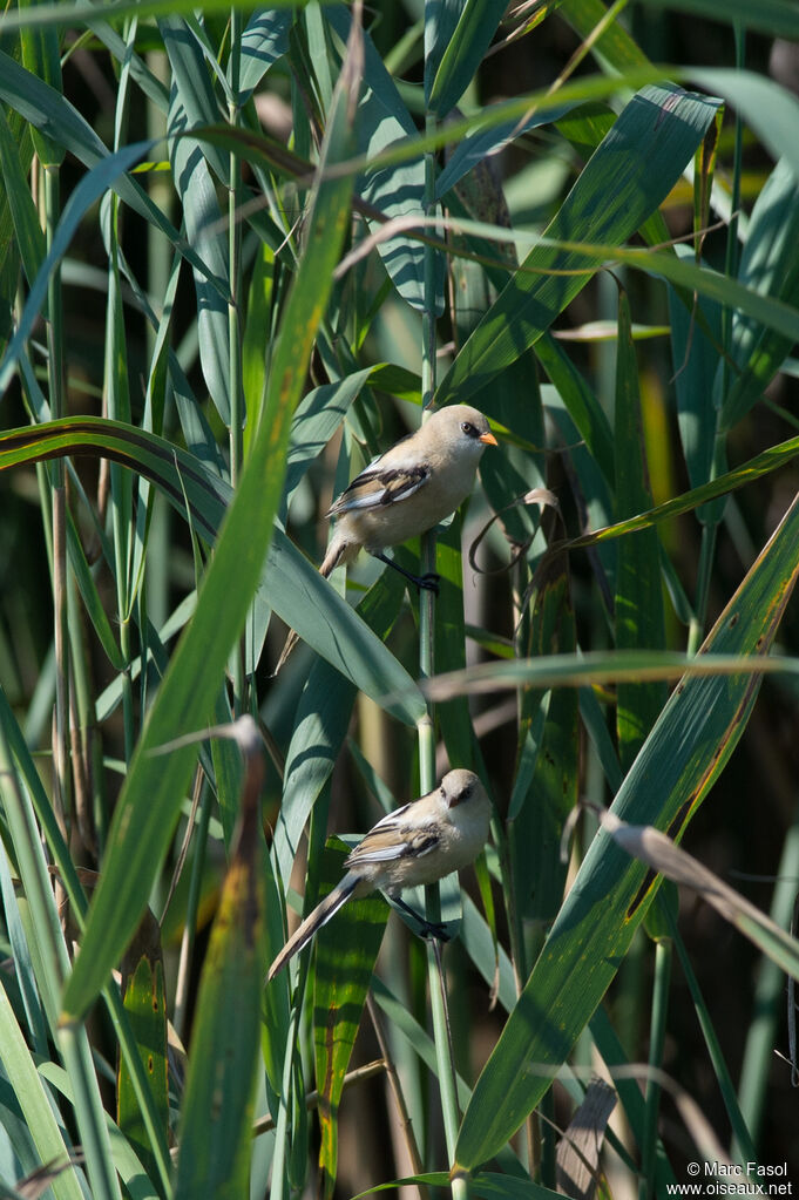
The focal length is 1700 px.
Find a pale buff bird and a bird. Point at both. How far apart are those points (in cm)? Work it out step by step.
Pale buff bird: pixel (408, 851), depth ≈ 77.3 cm
Bird: pixel (407, 493), depth ≈ 82.9 cm
Difference in the image plane ≈ 16.6 cm
Depth difference = 82.9 − 77.3 = 5.6 cm
Distance = √(difference in the image plane² + depth difference²) = √(16.6² + 5.6²) = 17.5 cm
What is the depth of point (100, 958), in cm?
56.5
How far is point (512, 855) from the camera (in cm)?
88.5
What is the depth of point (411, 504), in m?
0.828
